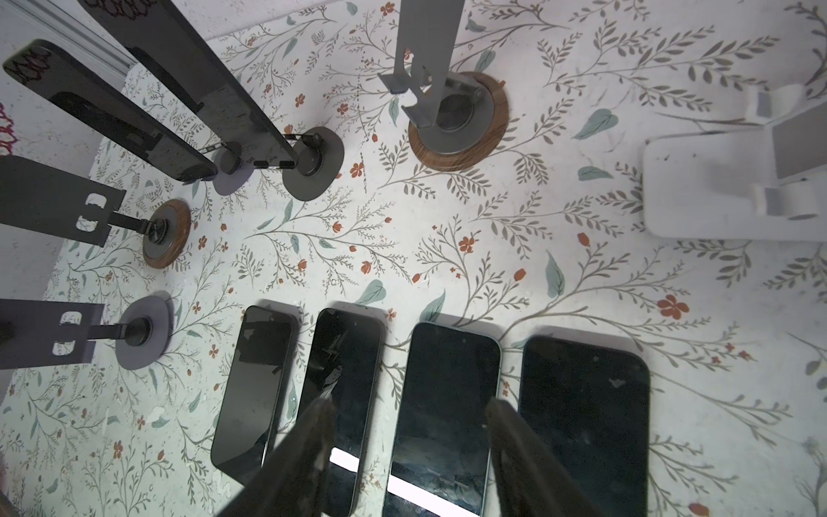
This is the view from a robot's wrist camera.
how far r the fingers from the black phone near (349, 336)
(Unit: centimetres) Format: JSON -> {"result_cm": 17.0}
